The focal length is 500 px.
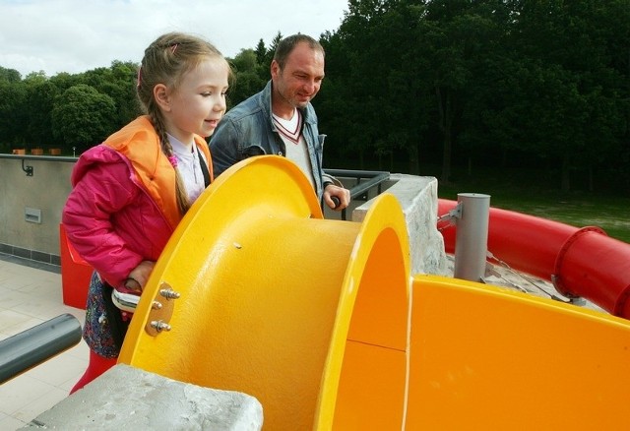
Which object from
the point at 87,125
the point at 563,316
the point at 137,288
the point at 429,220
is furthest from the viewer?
the point at 87,125

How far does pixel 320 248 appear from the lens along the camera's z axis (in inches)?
55.7

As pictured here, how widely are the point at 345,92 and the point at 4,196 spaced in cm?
2663

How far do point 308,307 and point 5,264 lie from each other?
6654 mm

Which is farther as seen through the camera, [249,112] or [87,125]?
[87,125]

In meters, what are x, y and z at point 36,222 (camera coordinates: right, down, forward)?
(-3.63, 0.10, 6.58)

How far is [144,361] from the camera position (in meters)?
1.11

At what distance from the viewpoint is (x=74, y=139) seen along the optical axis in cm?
5188

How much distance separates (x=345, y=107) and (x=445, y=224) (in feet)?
85.1

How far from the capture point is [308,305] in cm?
127

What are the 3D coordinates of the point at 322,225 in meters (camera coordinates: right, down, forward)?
(0.02, 0.03, 1.57)

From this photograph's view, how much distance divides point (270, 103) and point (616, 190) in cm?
2755

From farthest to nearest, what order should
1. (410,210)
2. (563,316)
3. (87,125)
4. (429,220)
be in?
(87,125), (429,220), (410,210), (563,316)

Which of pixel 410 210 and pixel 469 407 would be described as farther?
pixel 410 210

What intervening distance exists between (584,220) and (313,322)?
1933 cm

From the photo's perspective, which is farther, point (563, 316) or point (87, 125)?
point (87, 125)

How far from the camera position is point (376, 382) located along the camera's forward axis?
88.5 inches

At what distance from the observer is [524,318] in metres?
2.24

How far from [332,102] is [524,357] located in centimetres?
3029

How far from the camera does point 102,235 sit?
1406 millimetres

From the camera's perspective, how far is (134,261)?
4.73ft

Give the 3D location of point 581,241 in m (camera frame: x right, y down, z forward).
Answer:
(2.59, 0.25, 4.91)

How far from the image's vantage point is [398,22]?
94.8 ft
